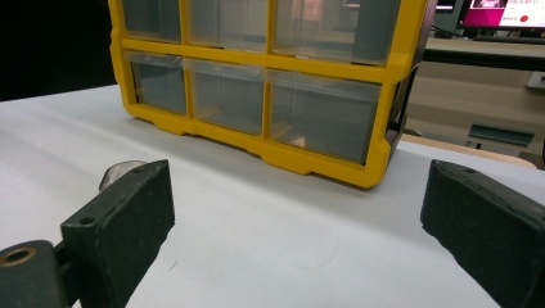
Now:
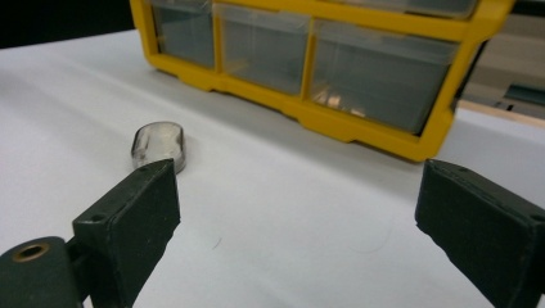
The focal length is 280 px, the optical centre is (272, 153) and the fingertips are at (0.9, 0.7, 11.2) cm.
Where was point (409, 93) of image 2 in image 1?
[353, 128]
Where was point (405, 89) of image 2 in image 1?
[348, 124]
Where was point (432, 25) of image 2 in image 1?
[359, 70]
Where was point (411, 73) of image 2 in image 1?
[351, 111]
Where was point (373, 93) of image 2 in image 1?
[323, 129]
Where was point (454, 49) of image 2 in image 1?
[378, 89]
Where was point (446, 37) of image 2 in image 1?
[371, 80]
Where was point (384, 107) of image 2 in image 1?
[334, 141]
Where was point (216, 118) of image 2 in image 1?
[185, 158]
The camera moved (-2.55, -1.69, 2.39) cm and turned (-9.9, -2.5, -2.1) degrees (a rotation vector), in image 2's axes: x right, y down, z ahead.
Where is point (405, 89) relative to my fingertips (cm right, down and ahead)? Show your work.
In image 1: (348, 124)
Lens distortion: small
Without the rotation = (348, 124) rotated by (9.9, 2.5, 2.1) degrees = (366, 76)
Parallax in x = 366 - 405 = -39 px
Pixels from centre = 366 - 272 = 94 px
Depth = (focal length * move right - pixels from centre * move ahead) / parallax = (280 * (-2.55) - 94 * 2.39) / (-39) = (-714 - 224.66) / (-39) = -938.66 / (-39) = 24.1 cm
Right of the camera ≈ 11.6 cm
Down from the camera ≈ -5.6 cm
Offset = (right, down, depth) - fingertips = (11.6, -5.6, 24.1) - (0.9, 0.7, 11.2) = (10.7, -6.3, 12.9) cm
Between the fingers? no
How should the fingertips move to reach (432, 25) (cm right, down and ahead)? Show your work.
In image 1: (359, 70)
Lens distortion: small
Without the rotation = (359, 70) rotated by (9.9, 2.5, 2.1) degrees = (383, 16)
Parallax in x = 383 - 432 = -49 px
Pixels from centre = 383 - 272 = 111 px
Depth = (focal length * move right - pixels from centre * move ahead) / parallax = (280 * (-2.55) - 111 * 2.39) / (-49) = (-714 - 265.29) / (-49) = -979.29 / (-49) = 20.0 cm
Right of the camera ≈ 11.6 cm
Down from the camera ≈ -9.3 cm
Offset = (right, down, depth) - fingertips = (11.6, -9.3, 20.0) - (0.9, 0.7, 11.2) = (10.7, -10.0, 8.8) cm
Between the fingers? no
